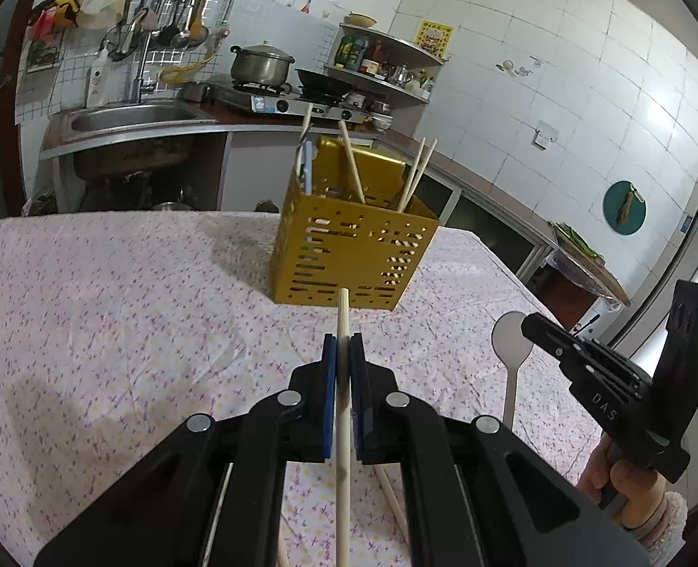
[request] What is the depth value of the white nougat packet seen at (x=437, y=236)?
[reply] I'd need a view that shows the white nougat packet, and this one doesn't.
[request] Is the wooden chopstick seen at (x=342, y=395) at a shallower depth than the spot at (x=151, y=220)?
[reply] Yes.
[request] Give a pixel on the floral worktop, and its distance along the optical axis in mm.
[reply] (x=107, y=301), 212 mm
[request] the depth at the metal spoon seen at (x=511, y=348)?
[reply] 199 mm.
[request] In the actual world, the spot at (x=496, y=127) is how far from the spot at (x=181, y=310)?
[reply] 1960 mm.
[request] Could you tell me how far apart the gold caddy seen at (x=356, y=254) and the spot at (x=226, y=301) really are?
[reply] 140 mm.
